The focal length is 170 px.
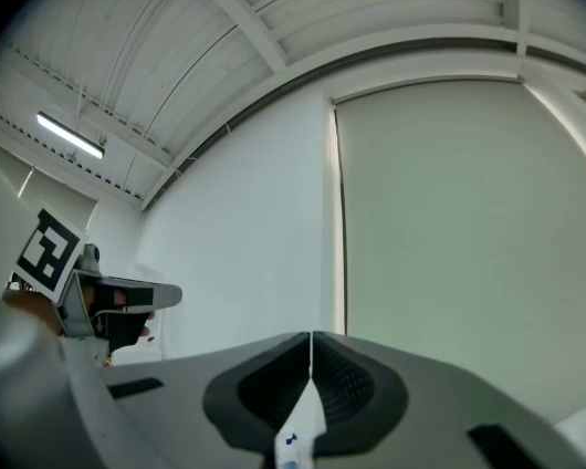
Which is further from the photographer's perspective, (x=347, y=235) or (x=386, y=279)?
(x=347, y=235)

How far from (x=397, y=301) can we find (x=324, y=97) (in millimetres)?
1179

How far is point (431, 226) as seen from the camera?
1.445ft

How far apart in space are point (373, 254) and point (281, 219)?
1.125ft

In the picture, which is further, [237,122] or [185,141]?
[185,141]

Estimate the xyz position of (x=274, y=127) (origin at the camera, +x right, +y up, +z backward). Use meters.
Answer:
(-0.127, 0.674, -0.972)

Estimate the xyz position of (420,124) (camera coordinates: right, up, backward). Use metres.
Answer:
(0.605, 0.559, -0.603)

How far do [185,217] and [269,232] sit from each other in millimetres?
960

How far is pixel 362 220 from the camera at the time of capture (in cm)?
59.0

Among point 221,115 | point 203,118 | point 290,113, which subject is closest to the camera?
point 290,113

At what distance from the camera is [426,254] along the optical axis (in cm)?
42.1

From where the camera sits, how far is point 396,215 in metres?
0.523

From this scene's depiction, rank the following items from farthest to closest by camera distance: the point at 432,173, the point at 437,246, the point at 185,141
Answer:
1. the point at 185,141
2. the point at 432,173
3. the point at 437,246

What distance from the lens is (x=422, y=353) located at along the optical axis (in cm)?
31.7

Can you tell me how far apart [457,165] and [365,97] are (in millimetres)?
807

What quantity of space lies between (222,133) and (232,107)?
351 mm

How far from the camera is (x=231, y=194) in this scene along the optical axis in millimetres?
886

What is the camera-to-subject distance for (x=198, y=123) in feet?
4.986

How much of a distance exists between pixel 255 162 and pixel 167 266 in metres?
0.962

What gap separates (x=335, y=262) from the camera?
1.696 feet

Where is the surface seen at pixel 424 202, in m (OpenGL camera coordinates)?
(0.457, 0.119, -0.481)

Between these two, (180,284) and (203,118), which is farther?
(203,118)

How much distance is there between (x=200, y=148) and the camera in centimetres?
171.0
